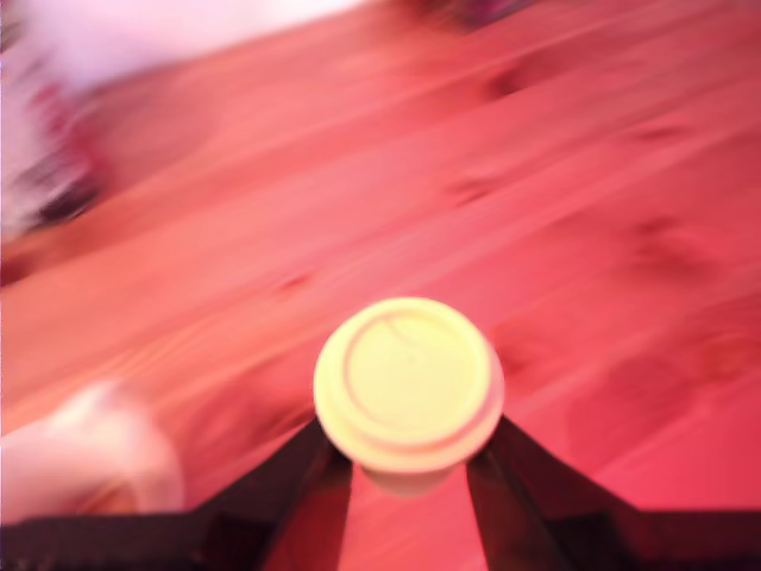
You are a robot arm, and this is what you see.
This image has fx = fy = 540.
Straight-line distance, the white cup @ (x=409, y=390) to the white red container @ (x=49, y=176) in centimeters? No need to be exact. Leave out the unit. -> 35
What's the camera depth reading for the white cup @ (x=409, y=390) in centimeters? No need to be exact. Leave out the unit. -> 10
